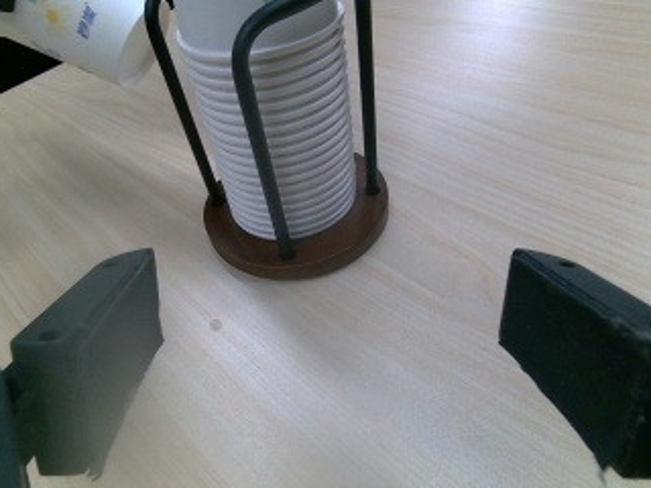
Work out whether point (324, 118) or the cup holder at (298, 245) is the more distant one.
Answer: The cup holder at (298, 245).
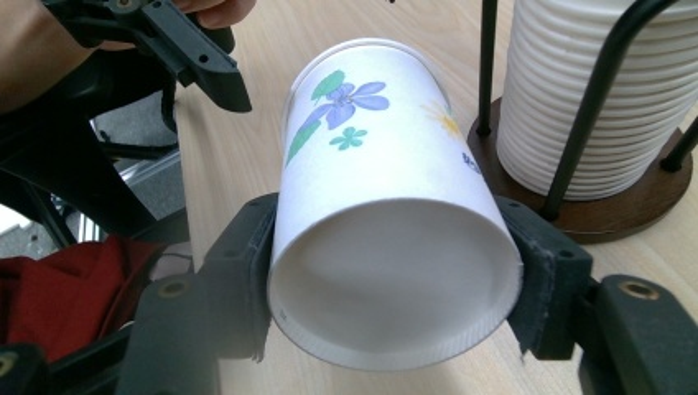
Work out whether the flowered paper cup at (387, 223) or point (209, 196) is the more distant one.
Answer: Point (209, 196).
